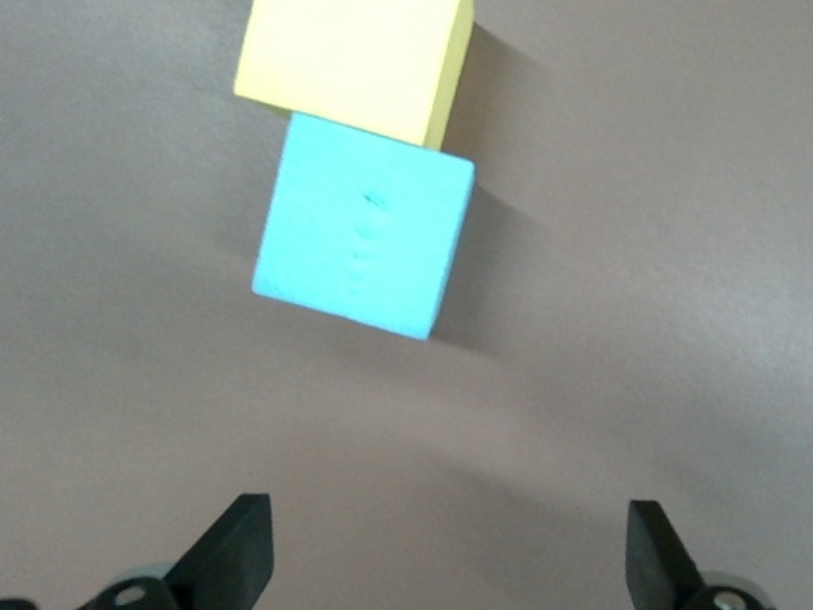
Increasing the gripper's distance from the yellow block at (356, 38) requires a lateral move to the right.
Vertical direction of the light blue block at (367, 209) from the yellow block at (356, 38) in the frame: down
Sideways direction for the light blue block at (367, 209) to reach alignment with the gripper, in image terms: right.
